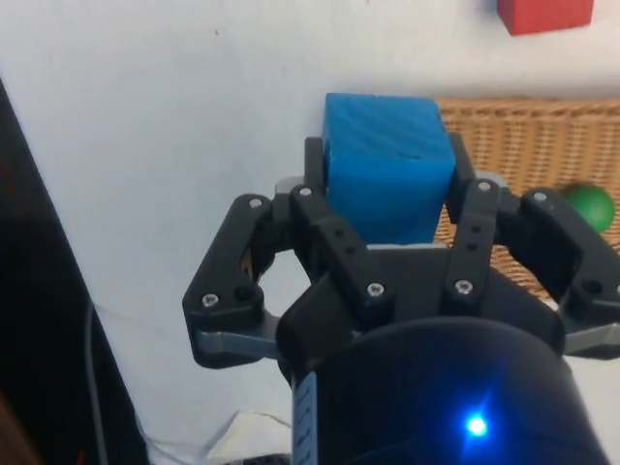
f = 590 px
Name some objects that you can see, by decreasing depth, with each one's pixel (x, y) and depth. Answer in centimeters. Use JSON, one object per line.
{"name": "wicker basket", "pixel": [530, 142], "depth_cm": 47.6}
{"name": "green ball", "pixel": [593, 202], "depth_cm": 46.3}

